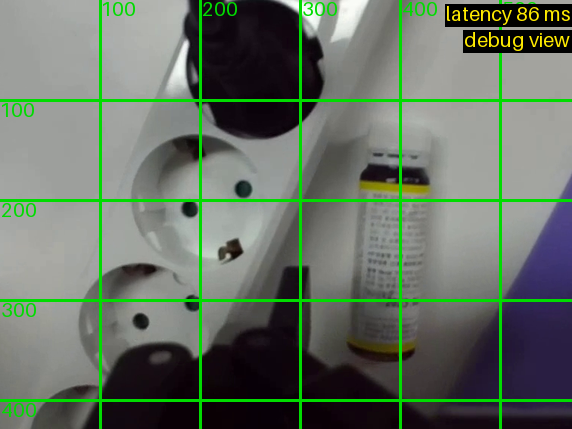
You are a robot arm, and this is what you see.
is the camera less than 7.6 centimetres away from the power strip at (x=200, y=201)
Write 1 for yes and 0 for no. 0
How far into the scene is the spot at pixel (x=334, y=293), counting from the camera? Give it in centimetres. Roughly 20.5 centimetres
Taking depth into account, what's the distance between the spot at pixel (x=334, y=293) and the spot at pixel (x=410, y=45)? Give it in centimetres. Roughly 9.3 centimetres
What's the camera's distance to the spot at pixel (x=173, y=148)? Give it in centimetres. Roughly 17.6 centimetres
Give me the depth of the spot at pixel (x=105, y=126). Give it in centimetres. Roughly 21.4 centimetres
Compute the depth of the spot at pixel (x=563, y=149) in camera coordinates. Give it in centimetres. Roughly 18.6 centimetres
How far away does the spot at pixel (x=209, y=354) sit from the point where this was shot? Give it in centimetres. Roughly 12.2 centimetres
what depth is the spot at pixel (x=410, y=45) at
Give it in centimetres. Roughly 19.3 centimetres
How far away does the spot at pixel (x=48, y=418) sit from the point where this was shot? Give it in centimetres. Roughly 19.2 centimetres
